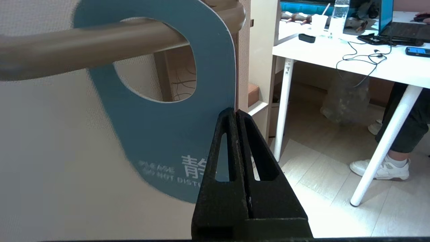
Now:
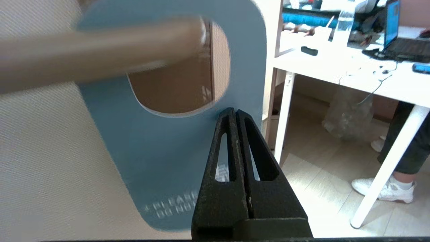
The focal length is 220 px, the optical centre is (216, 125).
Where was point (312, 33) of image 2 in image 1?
[309, 21]
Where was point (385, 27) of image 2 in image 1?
[380, 12]
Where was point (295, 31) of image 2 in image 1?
[292, 19]
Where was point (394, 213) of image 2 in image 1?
[390, 191]
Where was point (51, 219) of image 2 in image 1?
[108, 177]
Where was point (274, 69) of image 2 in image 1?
[274, 56]
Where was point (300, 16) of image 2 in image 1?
[297, 4]
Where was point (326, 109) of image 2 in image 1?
[324, 96]
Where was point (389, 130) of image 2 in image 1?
[385, 113]
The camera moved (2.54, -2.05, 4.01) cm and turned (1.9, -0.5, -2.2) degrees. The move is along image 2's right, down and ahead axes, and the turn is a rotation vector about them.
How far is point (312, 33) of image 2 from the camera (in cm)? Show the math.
In image 1: (309, 21)
Lens distortion: small
With the camera's turn undone = (309, 21) rotated by (-1.9, 0.5, 2.2) degrees = (314, 33)
Disparity in x = 314 − 312 = 2 px, too small to triangulate
Depth ≈ 117.2 cm
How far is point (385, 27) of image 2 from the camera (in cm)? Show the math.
In image 1: (380, 12)
Lens distortion: small
With the camera's turn undone = (380, 12) rotated by (-1.9, 0.5, 2.2) degrees = (384, 27)
Disparity in x = 384 − 385 = -1 px, too small to triangulate
Depth ≈ 97.7 cm
